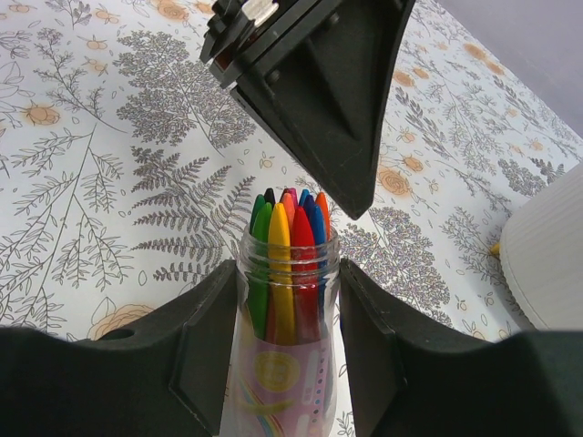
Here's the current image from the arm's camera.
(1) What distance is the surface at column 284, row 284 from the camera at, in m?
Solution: roughly 0.123 metres
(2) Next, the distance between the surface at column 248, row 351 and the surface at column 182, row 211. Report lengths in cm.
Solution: roughly 13.2 centimetres
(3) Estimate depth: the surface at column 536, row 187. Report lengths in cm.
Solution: roughly 38.2 centimetres
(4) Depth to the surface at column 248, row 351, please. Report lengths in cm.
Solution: roughly 13.4 centimetres
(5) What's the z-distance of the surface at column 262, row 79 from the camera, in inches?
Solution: roughly 4.7 inches
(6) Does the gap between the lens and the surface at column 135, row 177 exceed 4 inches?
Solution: yes
